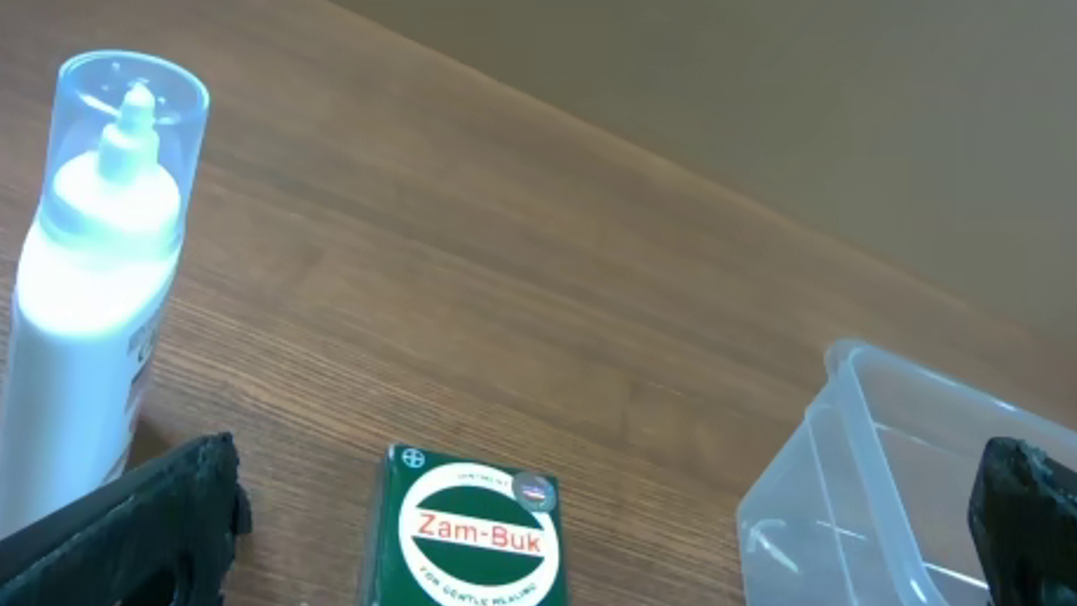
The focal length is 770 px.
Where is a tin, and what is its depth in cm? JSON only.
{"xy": [468, 534], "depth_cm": 24.4}
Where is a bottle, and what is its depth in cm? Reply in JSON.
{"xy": [83, 322], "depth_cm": 16.0}
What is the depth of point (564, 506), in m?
0.305
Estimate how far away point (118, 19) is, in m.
0.432
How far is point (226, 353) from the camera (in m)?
0.289
